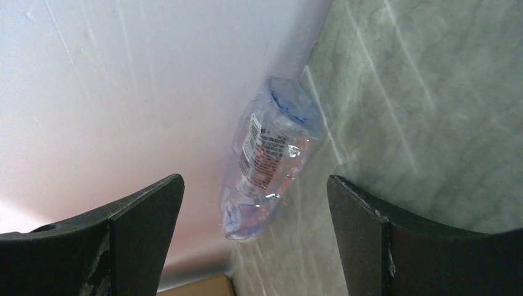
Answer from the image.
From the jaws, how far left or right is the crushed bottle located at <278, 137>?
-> 1.2 centimeters right
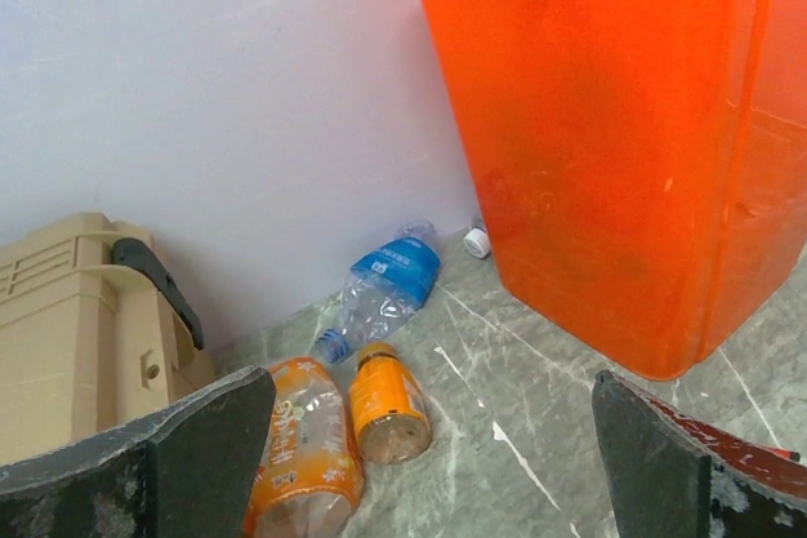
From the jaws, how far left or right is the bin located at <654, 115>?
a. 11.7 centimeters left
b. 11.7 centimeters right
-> b.
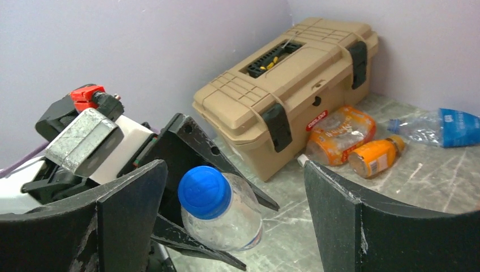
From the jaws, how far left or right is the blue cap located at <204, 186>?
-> 1.8 centimeters left
